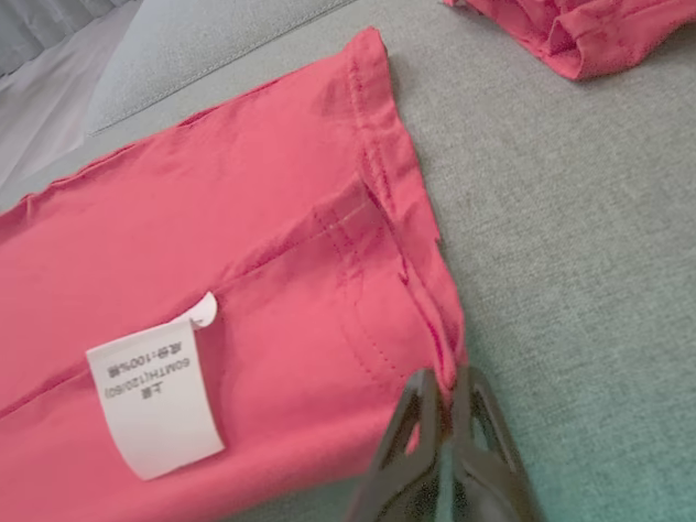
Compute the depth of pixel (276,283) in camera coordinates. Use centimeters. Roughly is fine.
about 17 cm
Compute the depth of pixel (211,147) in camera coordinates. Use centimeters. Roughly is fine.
about 26 cm
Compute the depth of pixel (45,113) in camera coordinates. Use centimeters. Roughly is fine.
about 243 cm
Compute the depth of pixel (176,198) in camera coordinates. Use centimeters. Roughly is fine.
about 24 cm
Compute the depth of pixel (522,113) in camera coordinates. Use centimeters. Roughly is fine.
about 19 cm
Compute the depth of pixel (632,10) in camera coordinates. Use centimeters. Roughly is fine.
about 18 cm
